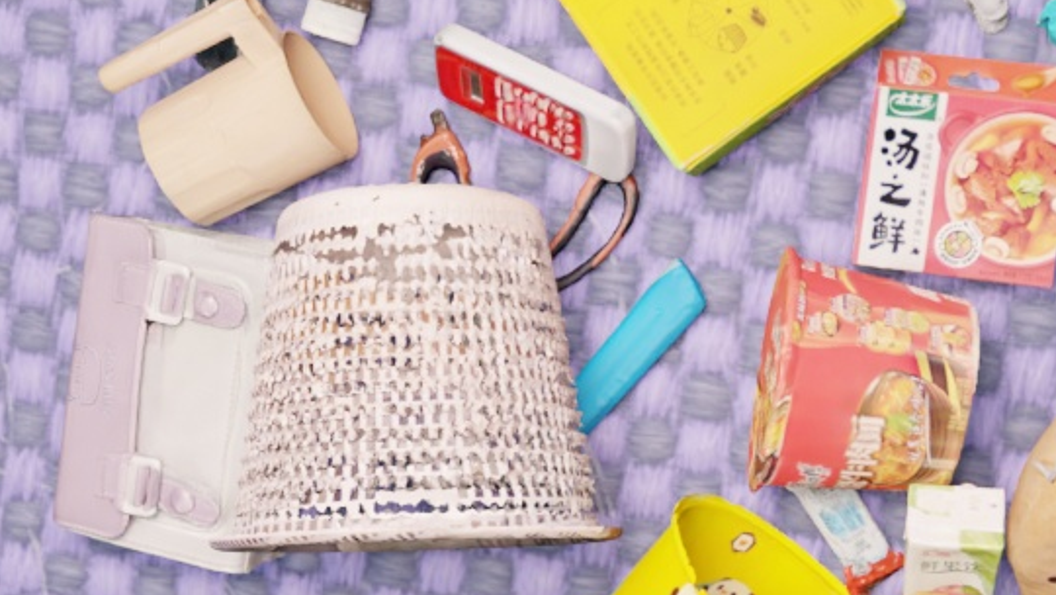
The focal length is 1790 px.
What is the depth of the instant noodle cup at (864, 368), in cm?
100.1
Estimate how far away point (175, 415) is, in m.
1.04
